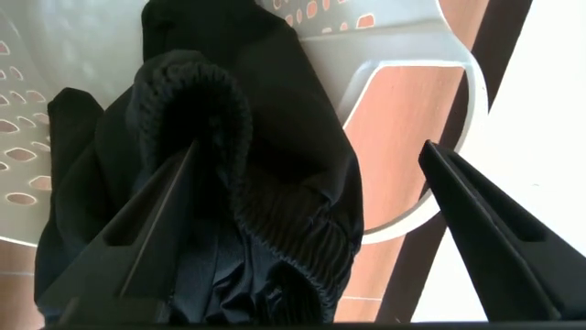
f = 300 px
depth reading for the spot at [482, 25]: 24.7in
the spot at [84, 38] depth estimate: 16.6in
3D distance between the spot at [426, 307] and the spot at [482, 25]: 24.3in
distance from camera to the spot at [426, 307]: 25.0in
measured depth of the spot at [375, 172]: 26.0in
